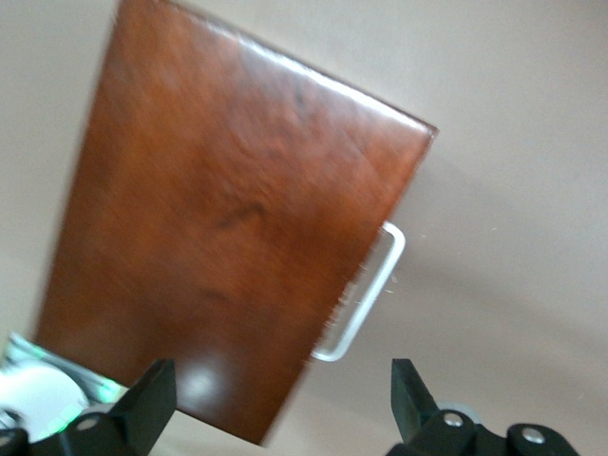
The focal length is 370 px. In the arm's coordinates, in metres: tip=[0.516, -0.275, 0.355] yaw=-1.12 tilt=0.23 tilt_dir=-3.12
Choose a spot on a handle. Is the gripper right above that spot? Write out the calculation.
Handle: pixel (328, 355)
Going straight down, the gripper lands at: (312, 252)
Error right in the image ≈ 0.005 m
Error up in the image ≈ -0.239 m
Image right, in the arm's axes = (cos(yaw), sin(yaw)) = (cos(-1.12), sin(-1.12)) = (0.436, -0.900)
Image up, in the arm's axes = (-sin(yaw), cos(yaw)) = (0.900, 0.436)
Move = error right × image right + error up × image up = 0.005 × (0.436, -0.900) + (-0.239) × (0.900, 0.436) = (-0.213, -0.109) m
Target = tip + move = (0.516, -0.275) + (-0.213, -0.109) = (0.303, -0.384) m
Length of the move = √((-0.213)² + (-0.109)²) = 0.239 m
Lined up (within 0.02 m)? 0.239 ≥ 0.02, so no
